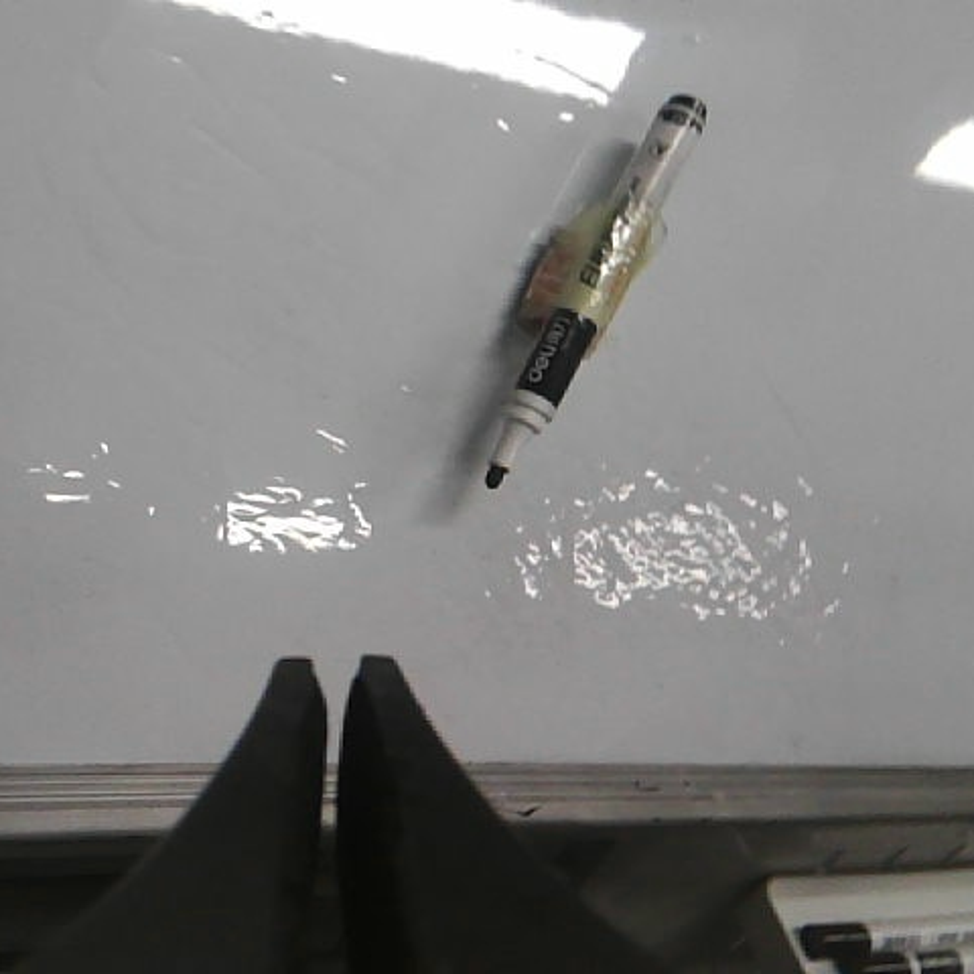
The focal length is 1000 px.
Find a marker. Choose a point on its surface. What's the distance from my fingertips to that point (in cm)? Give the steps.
Where the fingertips would meet: pixel (336, 731), depth ≈ 11.6 cm
Marker: pixel (593, 258), depth ≈ 29.2 cm
Forward = object depth − fingertip depth = 29.2 − 11.6 = 17.6 cm
Right of the fingertips ≈ 7.4 cm
Down from the fingertips ≈ -8.8 cm
Total distance = √(forward² + right² + down²) = √(17.6² + 7.4² + (-8.8)²) = 21.0 cm
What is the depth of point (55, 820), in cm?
28.1
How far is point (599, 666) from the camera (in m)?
0.326
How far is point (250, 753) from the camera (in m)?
0.089
